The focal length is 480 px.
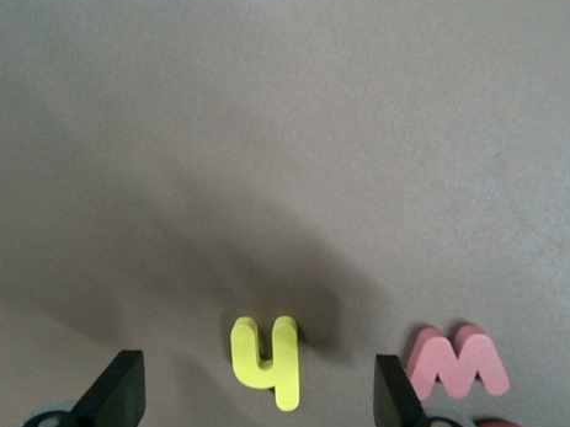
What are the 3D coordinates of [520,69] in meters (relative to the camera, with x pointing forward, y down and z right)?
(0.151, -0.046, 0.076)

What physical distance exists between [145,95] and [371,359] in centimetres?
12.2

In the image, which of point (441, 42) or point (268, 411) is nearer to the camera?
point (441, 42)

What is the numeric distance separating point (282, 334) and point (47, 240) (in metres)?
0.090

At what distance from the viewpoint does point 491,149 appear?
157mm

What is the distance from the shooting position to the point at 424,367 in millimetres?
166

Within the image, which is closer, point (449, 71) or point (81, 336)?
point (449, 71)

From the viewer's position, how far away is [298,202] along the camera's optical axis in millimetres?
163

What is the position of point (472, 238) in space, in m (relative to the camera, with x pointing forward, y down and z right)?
(0.164, 0.008, 0.064)

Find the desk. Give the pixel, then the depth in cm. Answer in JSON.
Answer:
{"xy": [261, 89], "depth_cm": 15.6}

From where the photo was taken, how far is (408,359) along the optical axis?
0.174 metres

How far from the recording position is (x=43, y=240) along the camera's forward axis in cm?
17.0

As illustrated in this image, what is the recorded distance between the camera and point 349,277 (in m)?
0.168

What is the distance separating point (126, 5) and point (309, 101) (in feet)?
0.218

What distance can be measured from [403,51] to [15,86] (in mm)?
129

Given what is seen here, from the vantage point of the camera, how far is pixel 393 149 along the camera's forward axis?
158 mm

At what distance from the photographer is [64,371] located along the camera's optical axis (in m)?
0.180
